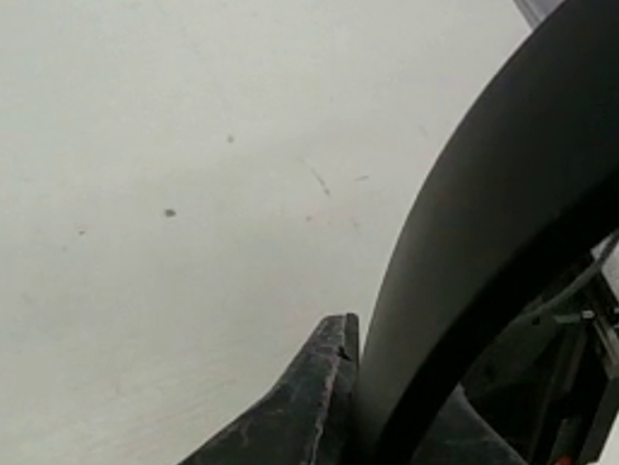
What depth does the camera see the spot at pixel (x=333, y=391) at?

The spot at pixel (x=333, y=391) sits about 110 millimetres away.

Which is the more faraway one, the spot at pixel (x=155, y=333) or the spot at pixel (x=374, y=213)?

Probably the spot at pixel (x=374, y=213).

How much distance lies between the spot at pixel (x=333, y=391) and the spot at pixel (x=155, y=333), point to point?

About 464 millimetres, straight-line.

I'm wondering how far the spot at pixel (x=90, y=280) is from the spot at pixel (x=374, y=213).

203 millimetres or so.

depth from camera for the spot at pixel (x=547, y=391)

I'd say 355 millimetres.

